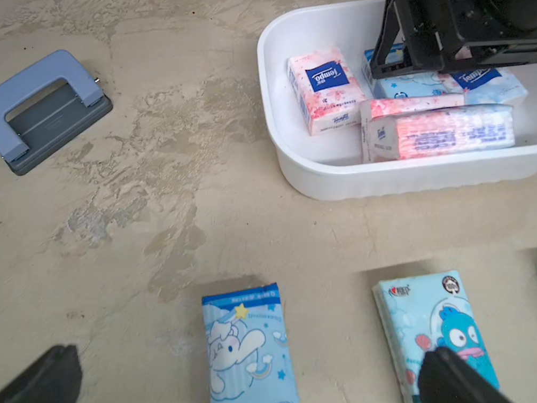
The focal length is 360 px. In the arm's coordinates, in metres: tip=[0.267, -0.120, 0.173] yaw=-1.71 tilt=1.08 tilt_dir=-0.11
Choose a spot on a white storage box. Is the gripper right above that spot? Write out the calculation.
White storage box: at (422, 181)
Going straight down, the gripper lands at: (263, 397)
Error right in the image ≈ 0.118 m
Error up in the image ≈ 0.123 m
Image right, in the arm's axes = (cos(yaw), sin(yaw)) = (cos(-1.71), sin(-1.71)) = (-0.139, -0.990)
Image up, in the arm's axes = (-sin(yaw), cos(yaw)) = (0.990, -0.139)
Move = error right × image right + error up × image up = 0.118 × (-0.139, -0.990) + 0.123 × (0.990, -0.139) = (0.105, -0.134) m
Goal = tip + move = (0.267, -0.120) + (0.105, -0.134) = (0.372, -0.254) m
Length of the move = √(0.105² + (-0.134)²) = 0.170 m
Lined up (within 0.02 m)? 0.170 ≥ 0.02, so no
